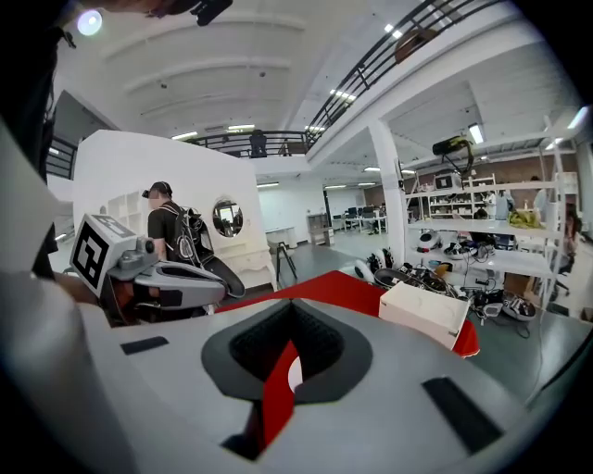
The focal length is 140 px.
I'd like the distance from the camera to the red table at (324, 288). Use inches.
26.0 inches.
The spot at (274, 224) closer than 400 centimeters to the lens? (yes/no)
No.
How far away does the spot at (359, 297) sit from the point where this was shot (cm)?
52.5 centimeters.
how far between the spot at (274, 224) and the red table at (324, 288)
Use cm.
455.2 centimeters.
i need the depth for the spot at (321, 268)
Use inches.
112.5 inches.
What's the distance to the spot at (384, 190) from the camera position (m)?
1.899 meters.
